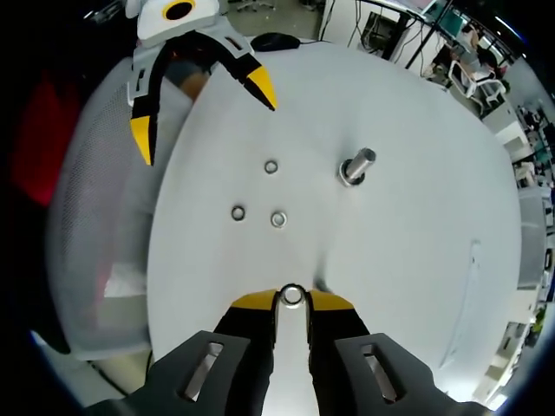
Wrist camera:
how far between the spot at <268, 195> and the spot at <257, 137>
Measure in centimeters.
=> around 8.7 centimetres
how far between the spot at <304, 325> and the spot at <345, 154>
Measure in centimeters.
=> around 23.5 centimetres
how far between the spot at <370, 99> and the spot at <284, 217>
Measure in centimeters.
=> around 27.0 centimetres
